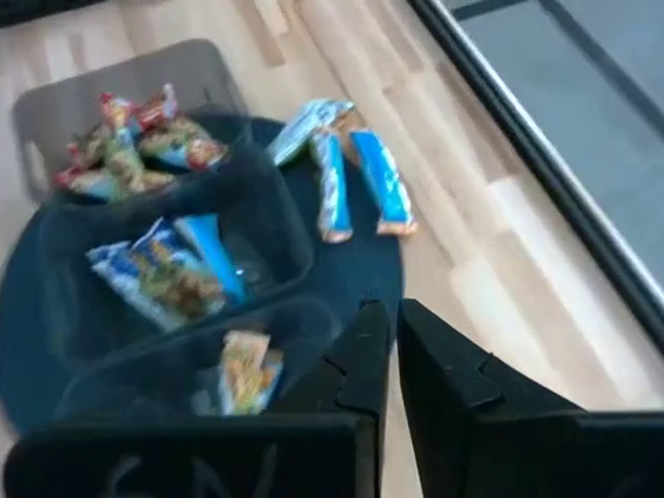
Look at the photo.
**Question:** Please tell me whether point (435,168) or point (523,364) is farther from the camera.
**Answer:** point (435,168)

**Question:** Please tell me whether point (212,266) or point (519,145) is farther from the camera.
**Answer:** point (519,145)

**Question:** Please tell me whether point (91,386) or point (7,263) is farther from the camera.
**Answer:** point (7,263)

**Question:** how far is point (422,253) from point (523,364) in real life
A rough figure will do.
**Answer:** 14cm

